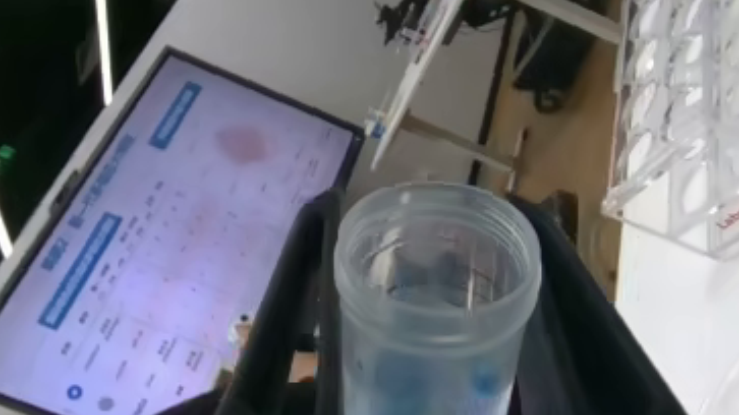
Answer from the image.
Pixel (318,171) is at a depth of 3.40 meters.
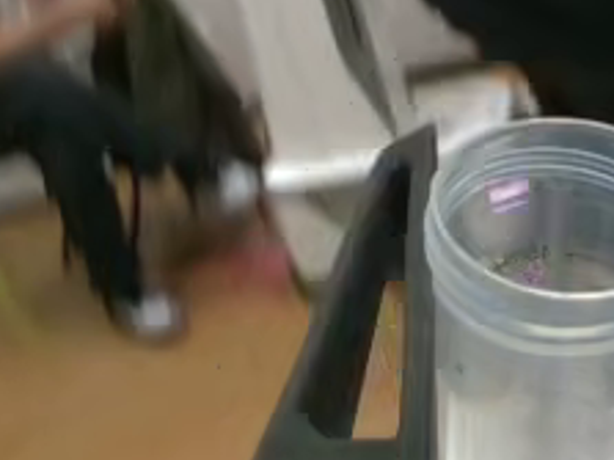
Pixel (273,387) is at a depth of 1.84 meters.
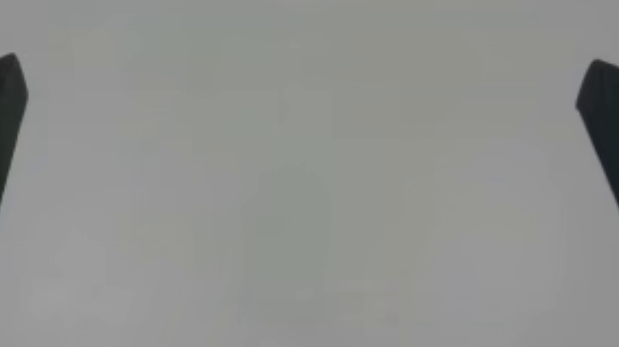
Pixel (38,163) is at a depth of 0.30 meters.
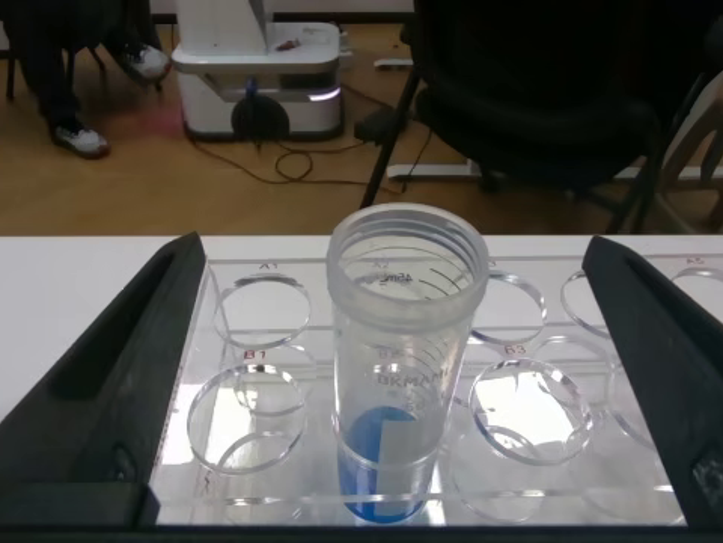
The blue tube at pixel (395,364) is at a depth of 0.09 meters.
